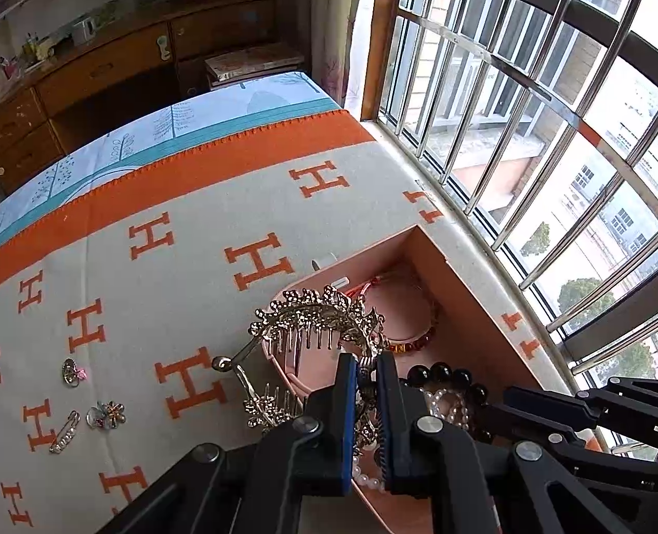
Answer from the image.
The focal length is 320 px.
Measured from the camera, the spot at (240, 314) is 9.1in away.
For the spot at (414, 31) versus the spot at (380, 251), the deeper object is the spot at (414, 31).
From the lens, the spot at (325, 272) is about 7.8in away.
The spot at (150, 103) sits 34.5in from the camera.
The 3D distance between the spot at (198, 61) and the spot at (240, 314) comes to 38.6in.
